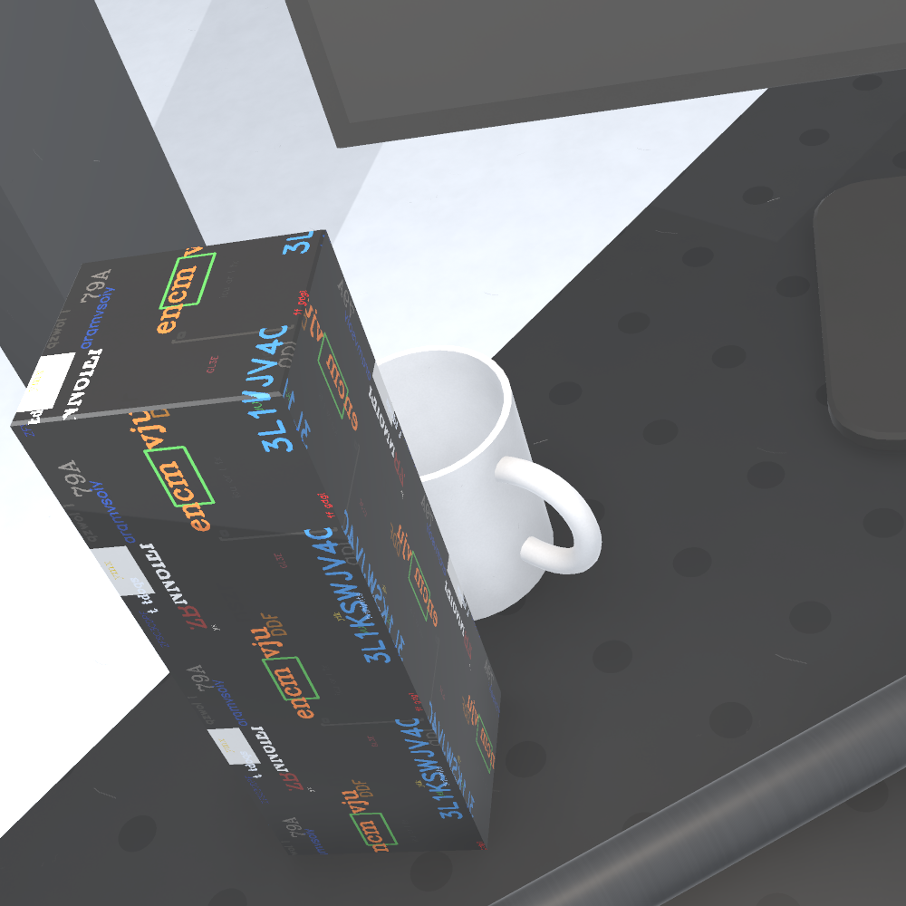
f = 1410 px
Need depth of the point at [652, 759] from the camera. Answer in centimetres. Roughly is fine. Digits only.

49

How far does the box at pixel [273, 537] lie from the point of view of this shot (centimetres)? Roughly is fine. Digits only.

37

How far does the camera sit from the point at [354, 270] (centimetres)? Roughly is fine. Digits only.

216

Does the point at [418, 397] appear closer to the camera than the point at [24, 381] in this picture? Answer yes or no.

yes

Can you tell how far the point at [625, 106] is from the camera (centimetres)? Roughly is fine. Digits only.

55

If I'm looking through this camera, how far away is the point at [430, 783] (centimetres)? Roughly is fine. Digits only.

45

